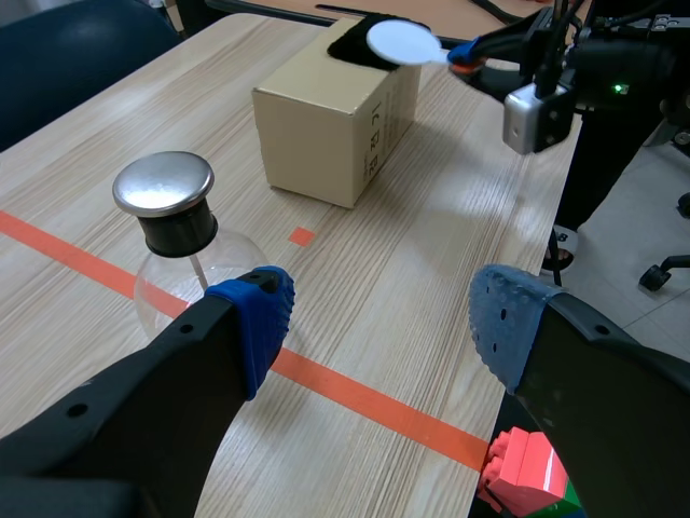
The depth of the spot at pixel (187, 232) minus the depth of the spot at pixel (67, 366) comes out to -9.3 cm.
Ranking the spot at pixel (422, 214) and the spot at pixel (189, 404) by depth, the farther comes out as the spot at pixel (422, 214).
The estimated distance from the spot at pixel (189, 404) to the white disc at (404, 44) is 39.1 cm.
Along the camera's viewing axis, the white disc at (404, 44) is 39.0 cm out.
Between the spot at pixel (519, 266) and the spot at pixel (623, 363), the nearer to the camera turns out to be the spot at pixel (623, 363).
